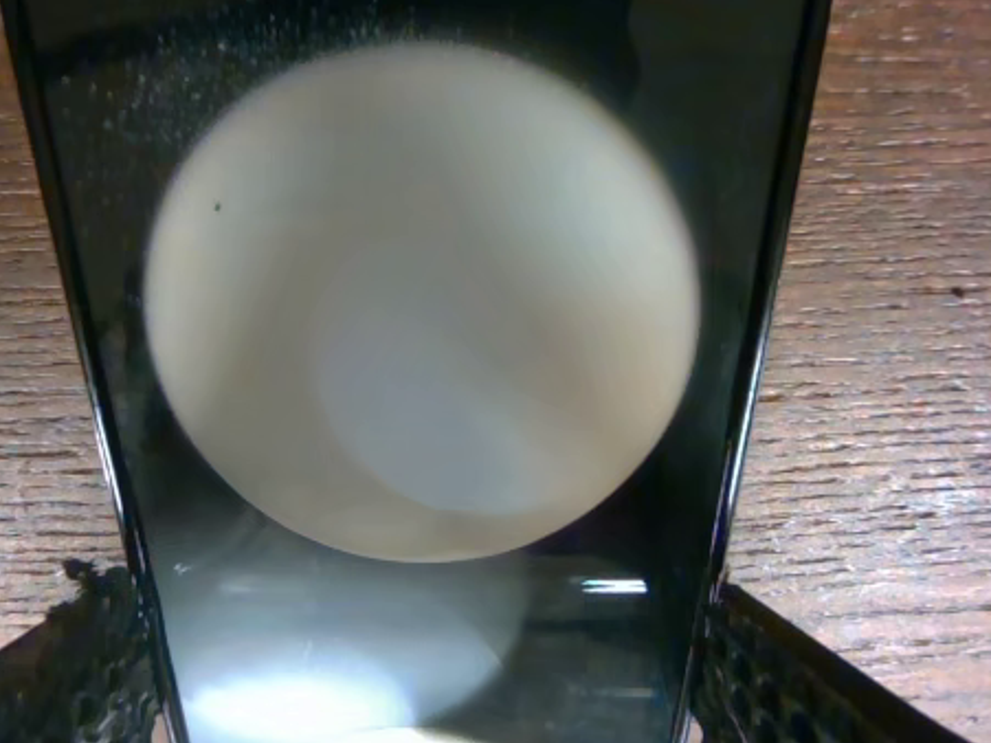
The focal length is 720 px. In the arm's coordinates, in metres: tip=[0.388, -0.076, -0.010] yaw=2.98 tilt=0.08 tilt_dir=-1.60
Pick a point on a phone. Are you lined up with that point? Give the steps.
Phone: pixel (510, 653)
Going straight down, the gripper lands at: (433, 619)
Gap right in the picture ≈ 0.010 m
Gap up in the picture ≈ -0.002 m
Picture right, in the arm's axes = (cos(yaw), sin(yaw)) = (cos(2.98), sin(2.98)) = (-0.987, 0.161)
Picture up, in the arm's axes = (-sin(yaw), cos(yaw)) = (-0.161, -0.987)
Move = gap right × picture right + gap up × picture up = 0.010 × (-0.987, 0.161) + (-0.002) × (-0.161, -0.987) = (-0.010, 0.004) m
Target = tip + move = (0.388, -0.076) + (-0.010, 0.004) = (0.378, -0.072) m
Length of the move = √((-0.010)² + 0.004²) = 0.011 m
Lined up (within 0.02 m)? 0.011 < 0.02, so yes
